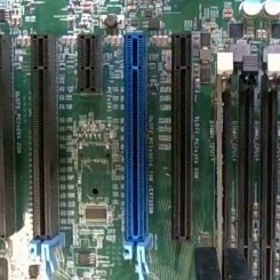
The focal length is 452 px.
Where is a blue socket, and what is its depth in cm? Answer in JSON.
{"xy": [134, 142], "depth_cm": 19.5}
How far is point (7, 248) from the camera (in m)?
0.204
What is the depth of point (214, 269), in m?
0.134
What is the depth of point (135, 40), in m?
0.191
